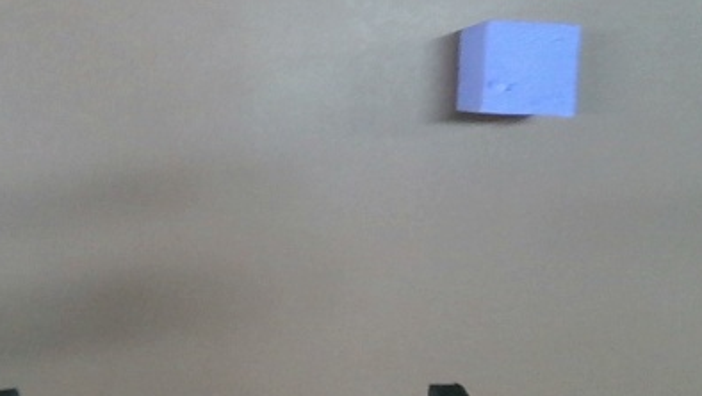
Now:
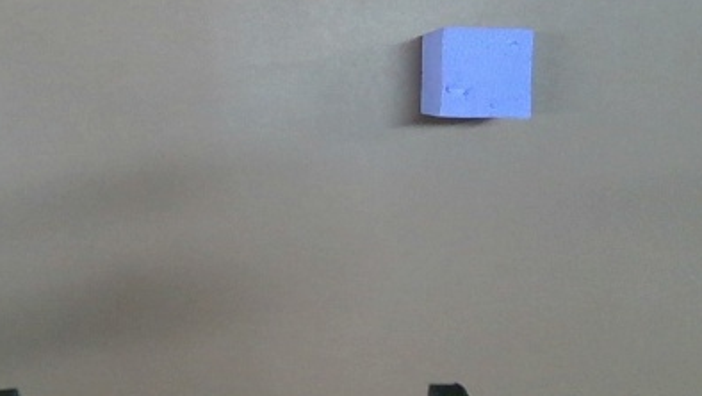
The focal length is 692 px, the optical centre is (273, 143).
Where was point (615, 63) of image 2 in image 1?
[658, 64]
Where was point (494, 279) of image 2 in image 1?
[527, 283]
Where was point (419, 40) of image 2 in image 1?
[457, 34]
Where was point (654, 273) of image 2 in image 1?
[692, 282]
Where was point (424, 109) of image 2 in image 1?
[462, 106]
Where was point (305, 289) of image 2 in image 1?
[332, 288]
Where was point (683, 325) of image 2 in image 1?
out of view
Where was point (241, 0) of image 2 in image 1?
out of view
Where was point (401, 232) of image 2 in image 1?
[433, 232]
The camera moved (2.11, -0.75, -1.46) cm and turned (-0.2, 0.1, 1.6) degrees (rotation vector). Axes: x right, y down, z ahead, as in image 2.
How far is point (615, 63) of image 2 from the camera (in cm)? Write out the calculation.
Same point in image 1: (658, 64)
Lens distortion: small
Corrected for the turn = (658, 64) rotated by (0.2, -0.1, -1.6) degrees = (654, 51)
Shift in x = 654 − 615 = 39 px
Pixels from centre = 654 − 273 = 381 px
Depth = (focal length × move right − pixels from centre × move ahead) / shift = (692 × 2.11 − 381 × (-1.46)) / 39 = (1460.12 − (-556.26)) / 39 = 2016.38 / 39 = 51.7 cm
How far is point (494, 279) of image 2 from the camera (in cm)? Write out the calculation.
Same point in image 1: (527, 283)
Lens distortion: small
Corrected for the turn = (527, 283) rotated by (0.2, -0.1, -1.6) degrees = (529, 273)
Shift in x = 529 − 494 = 35 px
Pixels from centre = 529 − 273 = 256 px
Depth = (focal length × move right − pixels from centre × move ahead) / shift = (692 × 2.11 − 256 × (-1.46)) / 35 = (1460.12 − (-373.76)) / 35 = 1833.88 / 35 = 52.4 cm
